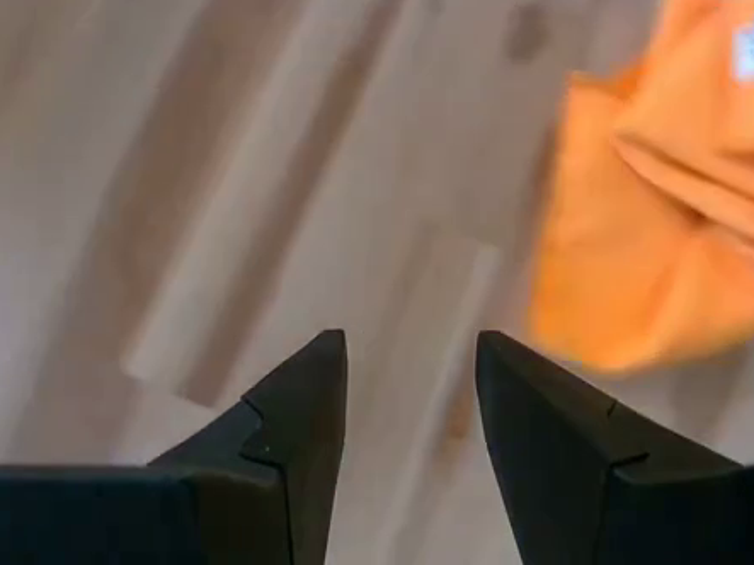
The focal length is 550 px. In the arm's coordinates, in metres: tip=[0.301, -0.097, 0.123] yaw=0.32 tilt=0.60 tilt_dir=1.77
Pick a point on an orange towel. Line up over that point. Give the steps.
Orange towel: at (707, 233)
Where the gripper would land: (366, 383)
Error right in the image: about 0.134 m
Error up in the image: about 0.058 m
Image right, in the arm's axes = (cos(yaw), sin(yaw)) = (cos(0.32), sin(0.32)) = (0.949, 0.315)
Image up, in the arm's axes = (-sin(yaw), cos(yaw)) = (-0.315, 0.949)
Move = error right * image right + error up * image up = 0.134 * (0.949, 0.315) + 0.058 * (-0.315, 0.949) = (0.109, 0.097) m
Goal = tip + move = (0.301, -0.097) + (0.109, 0.097) = (0.410, 0.000) m
Distance to move = sqrt(0.109^2 + 0.097^2) = 0.146 m
Lined up before the move (within 0.02 m)? 0.146 >= 0.02, so no
